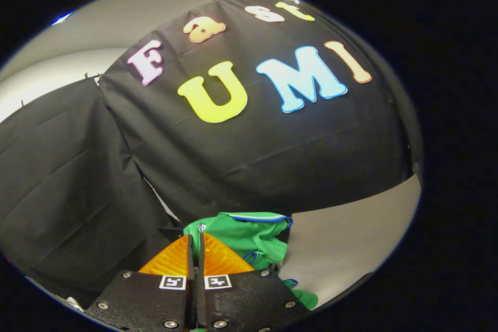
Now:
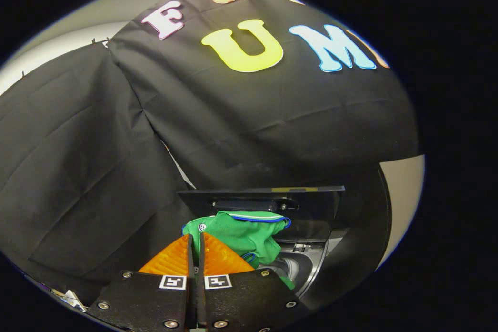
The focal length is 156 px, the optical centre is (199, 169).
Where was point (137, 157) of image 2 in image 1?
[128, 196]
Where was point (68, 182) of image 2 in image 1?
[72, 213]
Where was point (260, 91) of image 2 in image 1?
[226, 139]
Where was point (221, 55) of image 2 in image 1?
[194, 107]
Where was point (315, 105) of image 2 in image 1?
[276, 148]
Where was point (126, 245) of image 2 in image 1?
[121, 266]
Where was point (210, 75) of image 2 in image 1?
[185, 127]
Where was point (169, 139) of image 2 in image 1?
[154, 181]
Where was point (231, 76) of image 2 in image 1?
[202, 127]
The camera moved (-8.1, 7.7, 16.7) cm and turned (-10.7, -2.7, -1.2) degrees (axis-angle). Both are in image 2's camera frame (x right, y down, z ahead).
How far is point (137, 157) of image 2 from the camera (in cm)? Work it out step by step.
Match in image 1: (128, 196)
Lens distortion: too large to triangulate
Estimated depth ~ 73.7 cm
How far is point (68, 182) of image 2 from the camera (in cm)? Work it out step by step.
Match in image 1: (72, 213)
Lens distortion: too large to triangulate
Estimated depth ~ 51.6 cm
